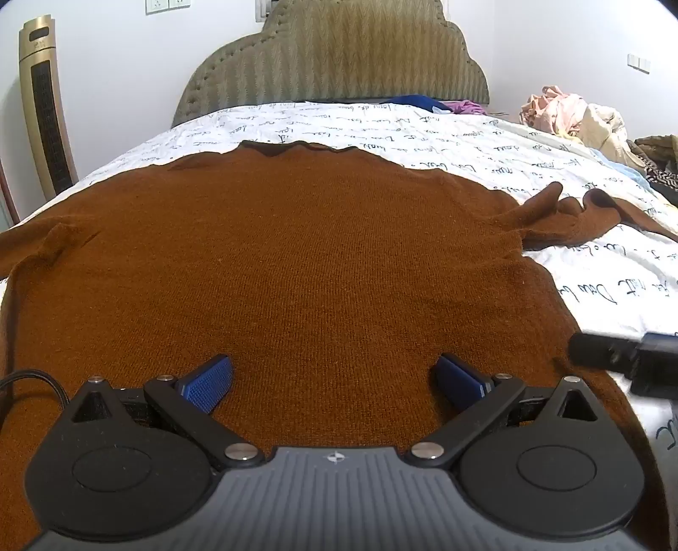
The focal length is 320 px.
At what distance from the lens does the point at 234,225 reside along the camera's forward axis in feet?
0.739

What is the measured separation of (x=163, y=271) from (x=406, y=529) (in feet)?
0.635

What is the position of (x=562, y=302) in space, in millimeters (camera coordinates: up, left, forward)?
(-12, -142, 162)

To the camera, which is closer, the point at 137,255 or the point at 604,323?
the point at 604,323

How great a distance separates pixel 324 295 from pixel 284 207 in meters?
0.107

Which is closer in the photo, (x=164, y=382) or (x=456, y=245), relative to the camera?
(x=164, y=382)

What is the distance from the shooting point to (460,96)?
1.667 metres

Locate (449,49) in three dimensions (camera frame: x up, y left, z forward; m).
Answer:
(1.381, -0.683, 1.421)

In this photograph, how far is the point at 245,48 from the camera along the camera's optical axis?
92.3cm

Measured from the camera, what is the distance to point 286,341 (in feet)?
0.476

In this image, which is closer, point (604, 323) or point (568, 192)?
point (604, 323)

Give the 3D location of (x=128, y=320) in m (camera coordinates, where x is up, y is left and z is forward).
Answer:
(-0.020, 0.113, 0.149)

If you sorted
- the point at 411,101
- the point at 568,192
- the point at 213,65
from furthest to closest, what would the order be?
the point at 411,101
the point at 213,65
the point at 568,192

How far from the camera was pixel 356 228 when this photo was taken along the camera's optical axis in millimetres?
224

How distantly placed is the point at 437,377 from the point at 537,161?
0.496 metres

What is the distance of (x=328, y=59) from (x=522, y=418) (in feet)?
4.724

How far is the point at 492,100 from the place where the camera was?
1869 millimetres

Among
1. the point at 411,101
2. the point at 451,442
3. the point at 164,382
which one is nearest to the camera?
the point at 451,442

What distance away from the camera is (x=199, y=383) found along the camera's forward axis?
102mm

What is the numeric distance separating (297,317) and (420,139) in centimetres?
43.2

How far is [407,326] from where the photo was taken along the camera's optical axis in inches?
6.05

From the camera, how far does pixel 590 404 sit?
0.067 m

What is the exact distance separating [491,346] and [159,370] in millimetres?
158
